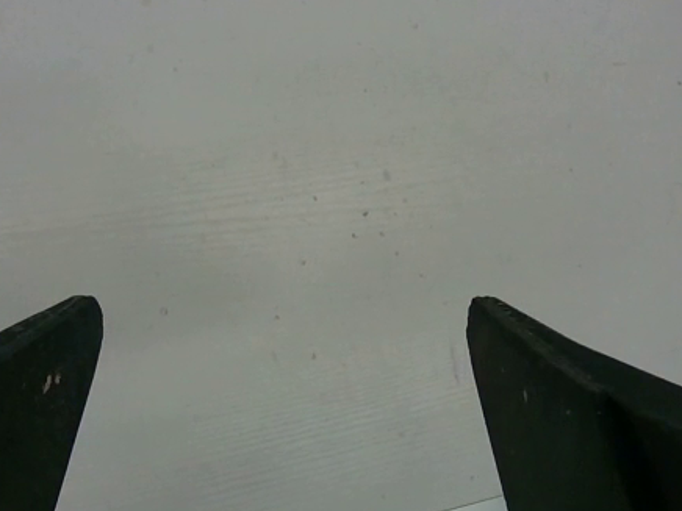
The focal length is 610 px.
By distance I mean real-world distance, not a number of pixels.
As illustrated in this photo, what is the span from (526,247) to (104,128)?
276 mm

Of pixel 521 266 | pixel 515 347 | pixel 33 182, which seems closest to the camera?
pixel 515 347

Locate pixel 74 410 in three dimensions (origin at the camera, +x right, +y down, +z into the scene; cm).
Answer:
(-5.9, 3.4, 13.1)

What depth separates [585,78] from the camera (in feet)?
1.453

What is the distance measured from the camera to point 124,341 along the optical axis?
0.330 metres

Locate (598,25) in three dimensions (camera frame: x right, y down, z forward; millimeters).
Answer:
(188, -169, 452)

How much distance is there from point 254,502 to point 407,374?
4.57 inches

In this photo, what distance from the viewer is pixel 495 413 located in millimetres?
132

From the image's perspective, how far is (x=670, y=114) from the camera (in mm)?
461

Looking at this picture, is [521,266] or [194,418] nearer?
[194,418]

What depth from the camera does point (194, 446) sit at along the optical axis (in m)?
0.335

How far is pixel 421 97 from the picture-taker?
40.2 cm

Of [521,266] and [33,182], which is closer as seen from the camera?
[33,182]

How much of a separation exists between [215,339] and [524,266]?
20.7cm

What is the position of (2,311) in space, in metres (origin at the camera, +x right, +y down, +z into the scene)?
(-0.180, 0.030, 0.313)

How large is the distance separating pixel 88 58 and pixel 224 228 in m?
0.126

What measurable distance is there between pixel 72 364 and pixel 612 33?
1.495 feet

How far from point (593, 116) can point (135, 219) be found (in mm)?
322

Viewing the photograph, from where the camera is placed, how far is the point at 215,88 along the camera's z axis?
14.24 inches

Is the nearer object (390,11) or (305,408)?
(305,408)

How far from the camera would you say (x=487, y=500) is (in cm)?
38.4

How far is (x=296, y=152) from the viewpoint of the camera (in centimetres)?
37.2

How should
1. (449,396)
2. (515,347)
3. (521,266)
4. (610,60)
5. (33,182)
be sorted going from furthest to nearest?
1. (610,60)
2. (521,266)
3. (449,396)
4. (33,182)
5. (515,347)
